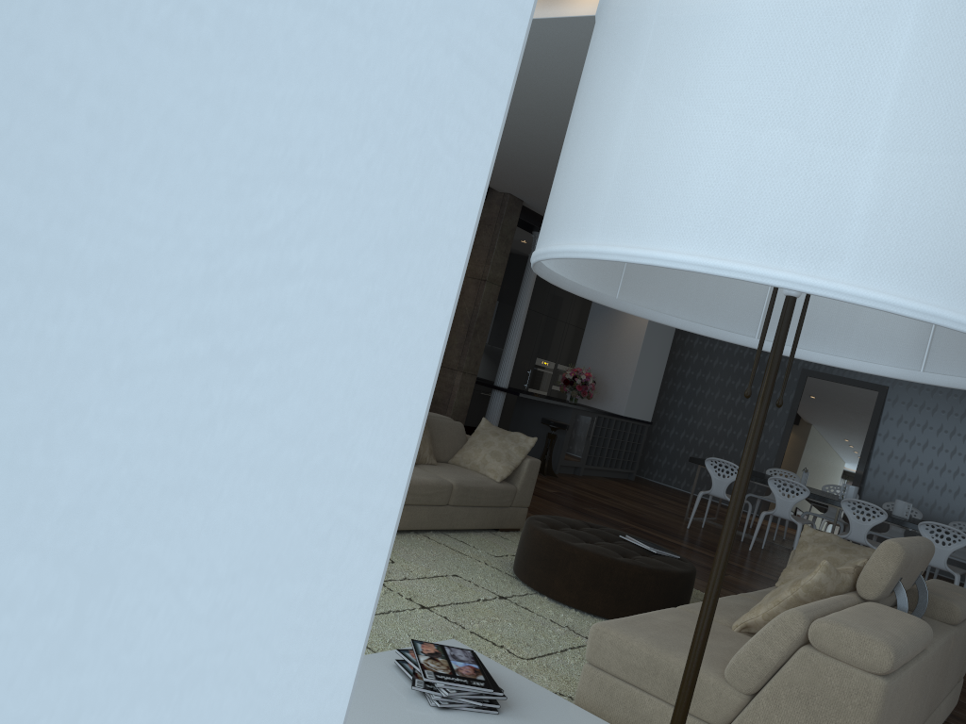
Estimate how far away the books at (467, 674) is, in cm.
264.8
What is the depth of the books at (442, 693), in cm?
264.1
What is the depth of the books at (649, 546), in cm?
508.3
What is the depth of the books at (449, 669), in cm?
264.1
